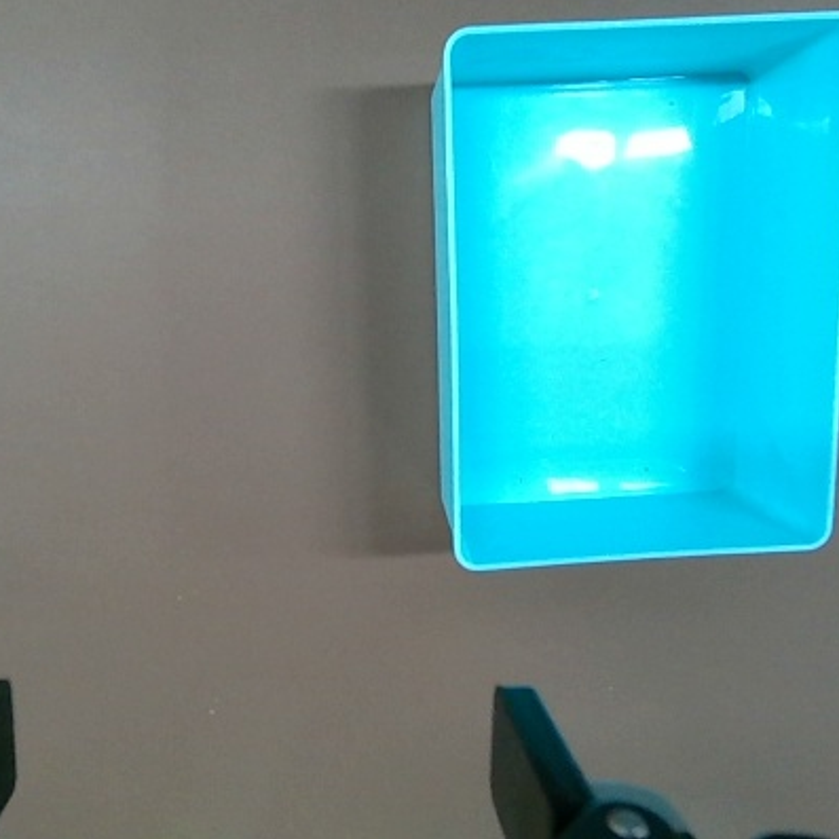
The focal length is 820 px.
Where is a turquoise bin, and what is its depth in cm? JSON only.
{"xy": [645, 178], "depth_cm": 57.8}
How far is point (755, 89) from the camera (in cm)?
56.3
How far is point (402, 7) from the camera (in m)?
0.553
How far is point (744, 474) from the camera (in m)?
0.605
